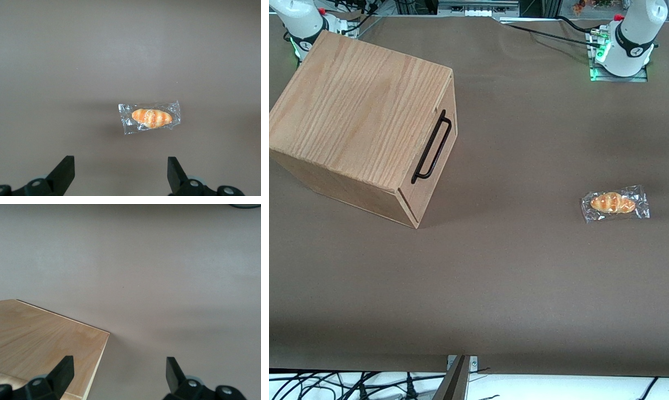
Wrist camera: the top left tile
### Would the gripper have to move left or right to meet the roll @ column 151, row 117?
I'd say right.

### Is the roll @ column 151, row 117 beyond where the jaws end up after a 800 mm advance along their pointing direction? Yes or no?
no

